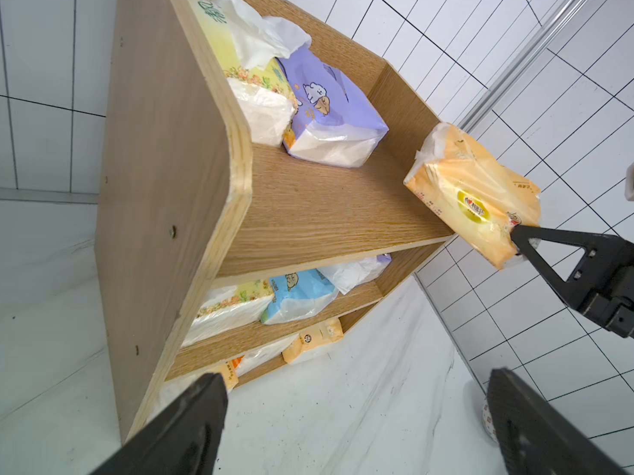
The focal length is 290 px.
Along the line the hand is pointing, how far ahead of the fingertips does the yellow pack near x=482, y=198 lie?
Around 177 mm.
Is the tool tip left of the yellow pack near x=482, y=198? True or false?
True.
